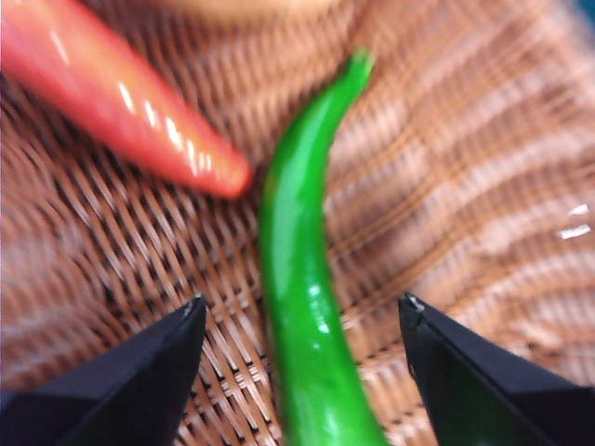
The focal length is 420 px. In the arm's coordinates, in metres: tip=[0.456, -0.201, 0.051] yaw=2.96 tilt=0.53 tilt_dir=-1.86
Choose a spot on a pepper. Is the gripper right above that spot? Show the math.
Pepper: pixel (302, 280)
Where the gripper would land: (303, 307)
Gap right in the image ≈ 0.000 m
Gap up in the image ≈ 0.010 m
Image right, in the arm's axes = (cos(yaw), sin(yaw)) = (cos(2.96), sin(2.96)) = (-0.984, 0.181)
Image up, in the arm's axes = (-sin(yaw), cos(yaw)) = (-0.181, -0.984)
Move = gap right × image right + gap up × image up = 0.000 × (-0.984, 0.181) + 0.010 × (-0.181, -0.984) = (-0.002, -0.010) m
Goal = tip + move = (0.456, -0.201) + (-0.002, -0.010) = (0.454, -0.211) m
Distance to move = √((-0.002)² + (-0.010)²) = 0.010 m
Lined up (within 0.02 m)? 0.010 < 0.02, so yes
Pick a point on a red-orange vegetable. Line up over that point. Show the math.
Red-orange vegetable: pixel (122, 103)
Where the gripper would land: (303, 307)
Gap right in the image ≈ -0.056 m
Gap up in the image ≈ 0.063 m
Image right, in the arm's axes = (cos(yaw), sin(yaw)) = (cos(2.96), sin(2.96)) = (-0.984, 0.181)
Image up, in the arm's axes = (-sin(yaw), cos(yaw)) = (-0.181, -0.984)
Move = gap right × image right + gap up × image up = -0.056 × (-0.984, 0.181) + 0.063 × (-0.181, -0.984) = (0.044, -0.072) m
Goal = tip + move = (0.456, -0.201) + (0.044, -0.072) = (0.500, -0.273) m
Distance to move = √(0.044² + (-0.072)²) = 0.084 m
Already lined up (within 0.02 m)? 0.084 ≥ 0.02, so no
